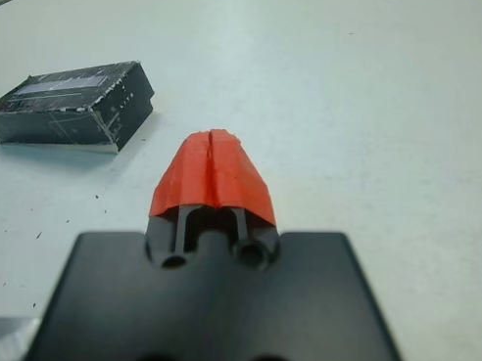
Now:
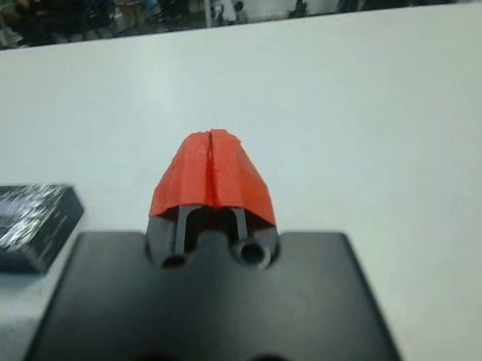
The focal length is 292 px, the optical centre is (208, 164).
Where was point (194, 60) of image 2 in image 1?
out of view
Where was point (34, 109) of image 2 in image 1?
[112, 22]
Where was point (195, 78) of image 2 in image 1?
out of view
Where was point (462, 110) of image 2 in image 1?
out of view
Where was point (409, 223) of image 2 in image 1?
out of view
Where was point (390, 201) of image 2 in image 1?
out of view
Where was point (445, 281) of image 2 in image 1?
out of view
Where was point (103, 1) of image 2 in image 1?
out of view
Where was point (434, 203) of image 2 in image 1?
out of view
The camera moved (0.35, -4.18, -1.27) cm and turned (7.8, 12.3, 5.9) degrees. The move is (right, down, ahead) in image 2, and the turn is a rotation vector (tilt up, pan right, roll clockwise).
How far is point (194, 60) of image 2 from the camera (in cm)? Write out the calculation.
In image 1: out of view, so can't triangulate
Depth ~ 40.7 cm
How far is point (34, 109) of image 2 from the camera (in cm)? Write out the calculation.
In image 1: (112, 22)
Lens distortion: small
Corrected for the turn = (112, 22) rotated by (-7.8, -12.3, -5.9) degrees = (31, 71)
Shift in y = 71 - 109 = -38 px
Pixels from centre = 71 - 164 = -93 px
Depth = (focal length * move down - pixels from centre * move ahead) / shift = (292 * (-4.18) - (-93) * (-1.27)) / (-38) = (-1220.56 - 118.11) / (-38) = -1338.67 / (-38) = 35.2 cm
